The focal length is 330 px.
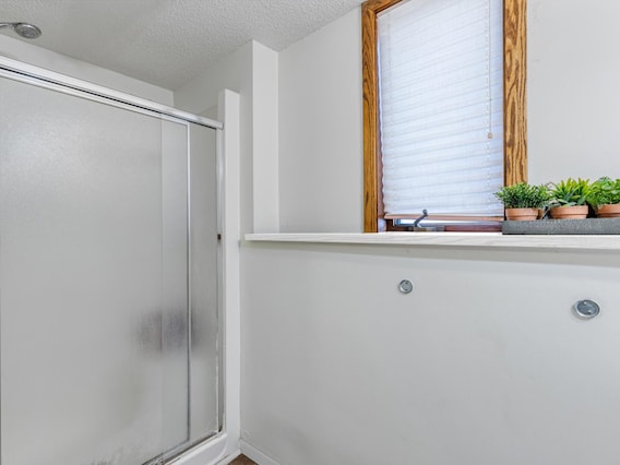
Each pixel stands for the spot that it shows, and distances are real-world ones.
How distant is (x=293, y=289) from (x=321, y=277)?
0.17 m

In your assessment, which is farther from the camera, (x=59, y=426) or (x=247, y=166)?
(x=247, y=166)

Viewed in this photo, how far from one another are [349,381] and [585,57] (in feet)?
4.33

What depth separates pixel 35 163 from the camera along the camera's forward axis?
3.43 ft

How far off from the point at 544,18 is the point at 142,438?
2.14m

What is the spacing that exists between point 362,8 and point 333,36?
174 millimetres

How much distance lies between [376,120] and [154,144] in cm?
97

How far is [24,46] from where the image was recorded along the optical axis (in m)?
1.67

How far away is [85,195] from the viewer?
116 centimetres

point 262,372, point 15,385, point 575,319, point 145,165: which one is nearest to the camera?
point 575,319

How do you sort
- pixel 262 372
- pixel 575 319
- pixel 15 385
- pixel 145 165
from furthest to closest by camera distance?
pixel 262 372
pixel 145 165
pixel 15 385
pixel 575 319

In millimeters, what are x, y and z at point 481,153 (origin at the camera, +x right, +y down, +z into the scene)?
(637, -294, 1242)

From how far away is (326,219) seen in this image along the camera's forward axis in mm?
1614

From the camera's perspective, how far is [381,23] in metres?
1.49

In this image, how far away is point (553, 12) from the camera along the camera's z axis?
42.4 inches

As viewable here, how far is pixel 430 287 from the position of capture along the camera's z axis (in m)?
1.06

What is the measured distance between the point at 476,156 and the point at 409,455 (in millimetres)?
1083

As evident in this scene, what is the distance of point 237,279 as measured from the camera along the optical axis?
5.52 ft

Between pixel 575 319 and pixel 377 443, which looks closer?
pixel 575 319

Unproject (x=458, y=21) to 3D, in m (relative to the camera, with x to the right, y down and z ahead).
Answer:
(0.57, -0.82, 1.29)

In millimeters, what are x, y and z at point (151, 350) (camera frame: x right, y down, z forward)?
(-679, 505, 1371)

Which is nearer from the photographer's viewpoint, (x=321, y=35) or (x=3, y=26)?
(x=3, y=26)

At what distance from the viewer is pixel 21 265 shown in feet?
3.33
